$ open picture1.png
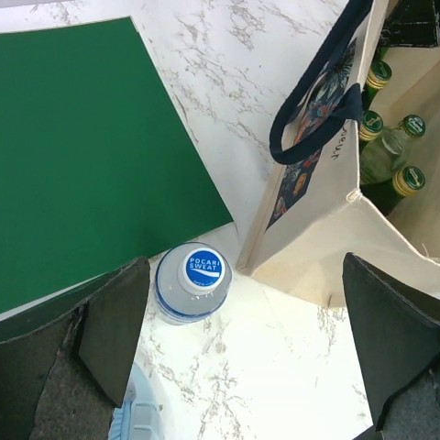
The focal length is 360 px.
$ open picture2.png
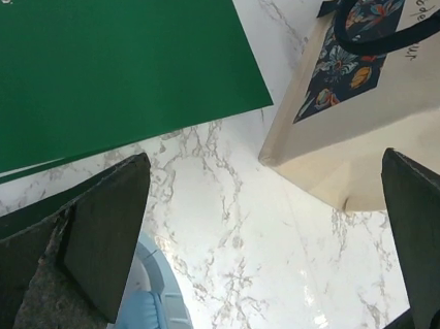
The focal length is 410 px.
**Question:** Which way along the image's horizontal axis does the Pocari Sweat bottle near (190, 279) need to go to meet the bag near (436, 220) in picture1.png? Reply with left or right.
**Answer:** right

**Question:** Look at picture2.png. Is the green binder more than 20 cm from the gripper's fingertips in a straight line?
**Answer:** yes

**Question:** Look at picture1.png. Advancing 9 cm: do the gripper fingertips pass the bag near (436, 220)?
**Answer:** no

